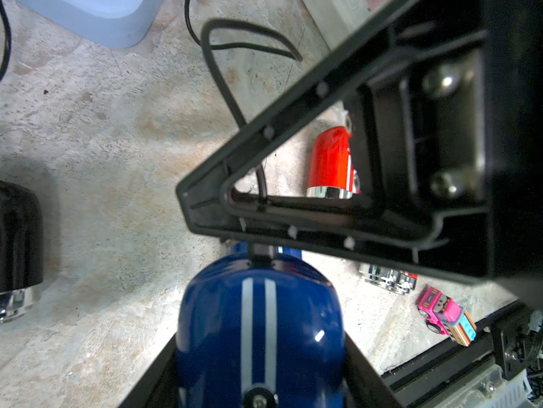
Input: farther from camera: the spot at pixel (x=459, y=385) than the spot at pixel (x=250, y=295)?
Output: yes
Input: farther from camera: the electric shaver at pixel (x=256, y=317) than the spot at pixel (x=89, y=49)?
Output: no
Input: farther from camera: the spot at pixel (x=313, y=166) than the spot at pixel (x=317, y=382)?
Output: yes
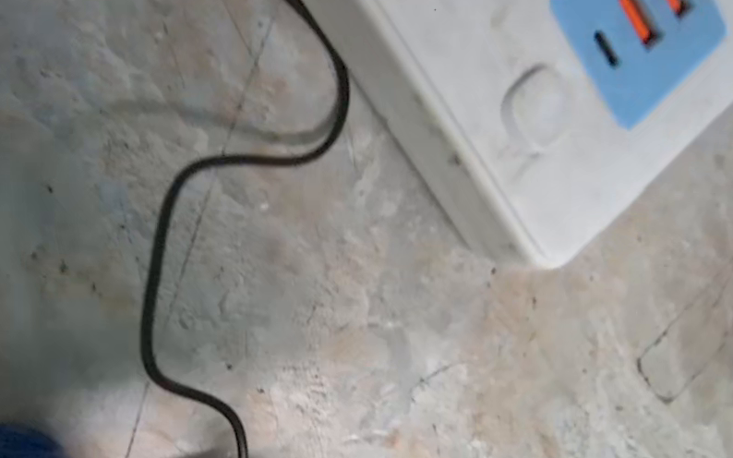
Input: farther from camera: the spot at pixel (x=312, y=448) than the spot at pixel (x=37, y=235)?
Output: yes
